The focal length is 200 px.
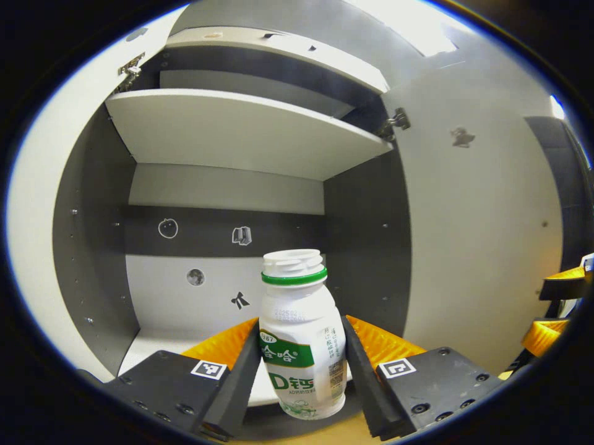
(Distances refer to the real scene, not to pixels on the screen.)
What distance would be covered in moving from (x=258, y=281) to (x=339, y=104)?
1.745 feet

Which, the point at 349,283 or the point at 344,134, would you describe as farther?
the point at 349,283

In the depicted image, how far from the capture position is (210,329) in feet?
1.216

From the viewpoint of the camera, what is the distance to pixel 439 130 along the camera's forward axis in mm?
233

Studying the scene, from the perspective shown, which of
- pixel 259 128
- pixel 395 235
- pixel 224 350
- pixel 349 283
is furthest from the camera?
pixel 349 283

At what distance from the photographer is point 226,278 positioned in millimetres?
408

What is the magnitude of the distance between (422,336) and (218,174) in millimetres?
565

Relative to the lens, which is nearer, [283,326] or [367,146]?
[283,326]

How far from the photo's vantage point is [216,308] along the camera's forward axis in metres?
0.387

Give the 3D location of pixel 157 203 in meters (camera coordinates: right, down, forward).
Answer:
(-0.308, -0.050, 0.357)

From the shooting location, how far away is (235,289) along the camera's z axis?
414 millimetres

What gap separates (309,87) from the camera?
34.3cm

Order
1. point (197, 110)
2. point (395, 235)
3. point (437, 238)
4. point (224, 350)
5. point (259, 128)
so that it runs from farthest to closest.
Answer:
point (395, 235)
point (259, 128)
point (437, 238)
point (197, 110)
point (224, 350)

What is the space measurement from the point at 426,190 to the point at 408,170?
0.056 metres

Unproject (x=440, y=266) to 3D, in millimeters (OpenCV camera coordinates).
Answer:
(218, 76, 238)

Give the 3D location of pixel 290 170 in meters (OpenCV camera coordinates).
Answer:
(-0.017, -0.147, 0.482)

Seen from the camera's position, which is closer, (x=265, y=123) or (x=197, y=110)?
(x=197, y=110)

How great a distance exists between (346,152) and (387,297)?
0.342 metres

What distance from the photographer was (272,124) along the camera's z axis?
27.7 cm

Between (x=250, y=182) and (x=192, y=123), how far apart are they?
23.3cm

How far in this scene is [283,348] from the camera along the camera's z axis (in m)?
0.090

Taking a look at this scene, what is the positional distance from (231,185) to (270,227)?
14.9 centimetres

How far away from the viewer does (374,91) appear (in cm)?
33.0
